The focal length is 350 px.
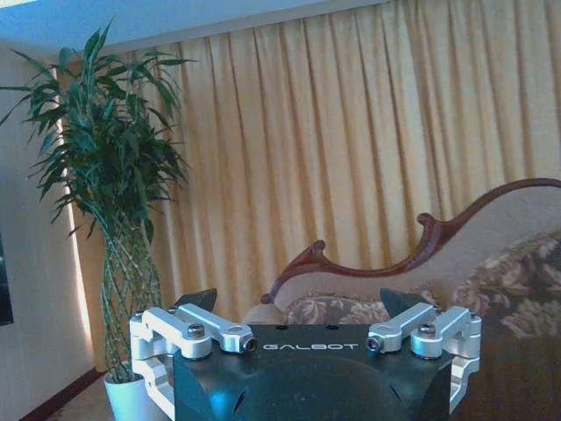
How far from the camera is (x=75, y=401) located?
225.1 cm

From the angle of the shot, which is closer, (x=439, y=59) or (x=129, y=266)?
(x=129, y=266)

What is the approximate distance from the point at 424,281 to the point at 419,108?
1.163 metres

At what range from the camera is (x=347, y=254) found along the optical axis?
7.622 feet

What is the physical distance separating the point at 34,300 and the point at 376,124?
2451 mm

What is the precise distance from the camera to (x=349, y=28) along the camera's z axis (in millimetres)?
2279

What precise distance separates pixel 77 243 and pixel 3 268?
2.835 feet

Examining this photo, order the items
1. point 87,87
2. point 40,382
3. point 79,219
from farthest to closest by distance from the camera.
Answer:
point 79,219 → point 40,382 → point 87,87

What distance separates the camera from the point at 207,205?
95.74 inches

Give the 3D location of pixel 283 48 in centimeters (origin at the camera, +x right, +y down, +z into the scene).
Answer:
(0.8, -113.0, 233.4)

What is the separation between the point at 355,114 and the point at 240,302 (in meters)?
1.509

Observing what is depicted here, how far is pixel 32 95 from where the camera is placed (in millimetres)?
1867

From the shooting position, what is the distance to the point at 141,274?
72.69 inches

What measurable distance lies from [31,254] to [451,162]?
2.756m

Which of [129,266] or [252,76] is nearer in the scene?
[129,266]

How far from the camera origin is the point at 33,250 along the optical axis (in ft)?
7.141

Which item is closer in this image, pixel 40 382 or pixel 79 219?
pixel 40 382

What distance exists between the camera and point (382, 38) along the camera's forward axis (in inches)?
88.09

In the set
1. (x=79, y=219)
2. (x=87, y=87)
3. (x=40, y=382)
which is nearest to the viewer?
(x=87, y=87)

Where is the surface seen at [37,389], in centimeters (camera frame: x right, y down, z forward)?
(-149.6, 106.7, 208.7)

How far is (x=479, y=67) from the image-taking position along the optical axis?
7.248 feet

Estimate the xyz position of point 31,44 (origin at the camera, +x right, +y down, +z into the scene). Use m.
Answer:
(-1.542, -1.051, 2.107)

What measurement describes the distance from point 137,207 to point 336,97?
4.701 feet
